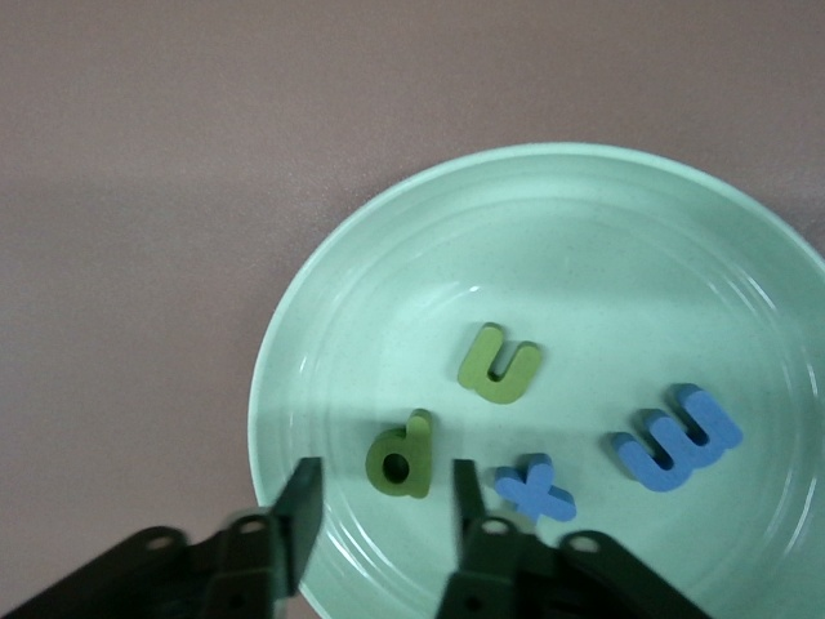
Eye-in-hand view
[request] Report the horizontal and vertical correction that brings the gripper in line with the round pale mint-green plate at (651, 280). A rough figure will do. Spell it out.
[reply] eighty-eight millimetres right, seventy-three millimetres up
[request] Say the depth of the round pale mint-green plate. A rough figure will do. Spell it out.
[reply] one hundred sixty-five millimetres
